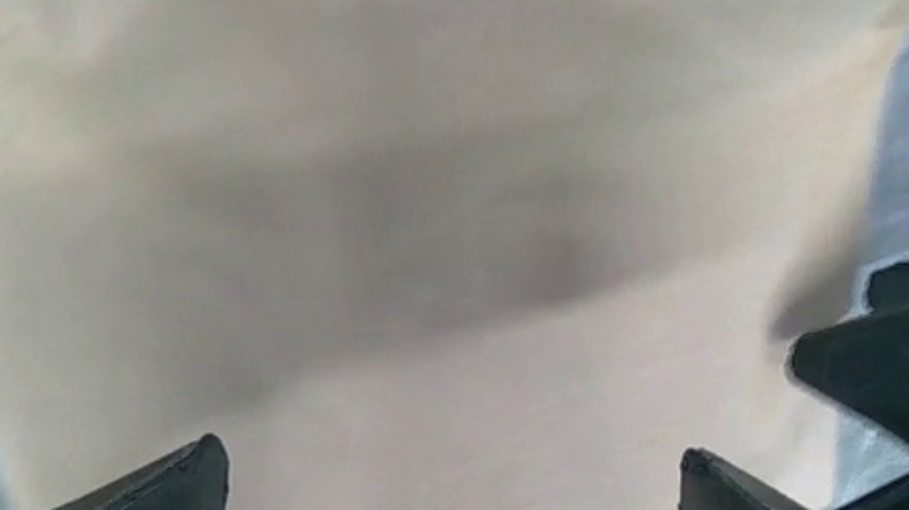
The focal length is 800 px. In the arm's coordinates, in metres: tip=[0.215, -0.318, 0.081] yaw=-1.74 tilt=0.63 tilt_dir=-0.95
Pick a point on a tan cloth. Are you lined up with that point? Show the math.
Tan cloth: pixel (458, 209)
Spot straight below the gripper: (335, 331)
Offset right in the image ≈ 0.034 m
Offset up in the image ≈ 0.028 m
Image right, in the arm's axes = (cos(yaw), sin(yaw)) = (cos(-1.74), sin(-1.74)) = (-0.168, -0.986)
Image up, in the arm's axes = (-sin(yaw), cos(yaw)) = (0.986, -0.168)
Move = offset right * image right + offset up * image up = 0.034 * (-0.168, -0.986) + 0.028 * (0.986, -0.168) = (0.022, -0.038) m
New position = tip + move = (0.215, -0.318) + (0.022, -0.038) = (0.237, -0.356) m
Length of the move = sqrt(0.022^2 + (-0.038)^2) = 0.044 m
Lined up (within 0.02 m)? 0.044 >= 0.02, so no
